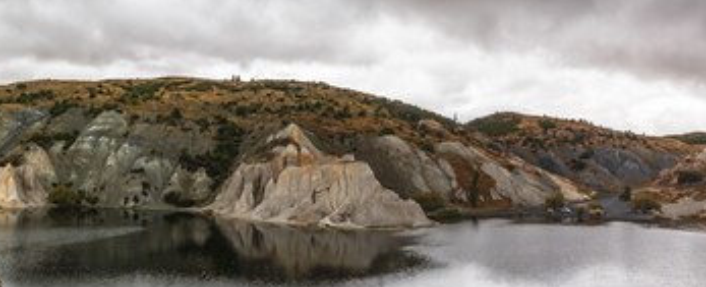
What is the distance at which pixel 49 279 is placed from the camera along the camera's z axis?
55.7 meters

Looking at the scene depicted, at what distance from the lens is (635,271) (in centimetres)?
6064

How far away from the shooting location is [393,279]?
57638mm

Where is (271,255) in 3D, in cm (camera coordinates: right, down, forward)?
(-863, 1223, 7191)

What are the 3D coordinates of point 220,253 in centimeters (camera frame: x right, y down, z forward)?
(-1410, 1201, 7247)

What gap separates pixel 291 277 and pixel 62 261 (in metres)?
22.8

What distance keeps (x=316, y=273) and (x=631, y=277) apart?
29.3 m

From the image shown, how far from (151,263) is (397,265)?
23789mm

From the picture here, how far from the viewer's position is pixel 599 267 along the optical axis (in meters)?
63.2

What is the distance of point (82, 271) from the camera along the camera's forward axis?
59808 mm

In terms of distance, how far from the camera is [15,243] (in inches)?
3039

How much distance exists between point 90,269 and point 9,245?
65.2ft

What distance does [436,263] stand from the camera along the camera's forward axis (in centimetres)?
6671

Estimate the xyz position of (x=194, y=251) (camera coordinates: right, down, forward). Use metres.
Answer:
(-17.23, 12.00, 74.05)

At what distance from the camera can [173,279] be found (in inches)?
2238

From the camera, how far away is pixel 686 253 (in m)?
72.9

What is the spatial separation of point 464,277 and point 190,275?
24.3m
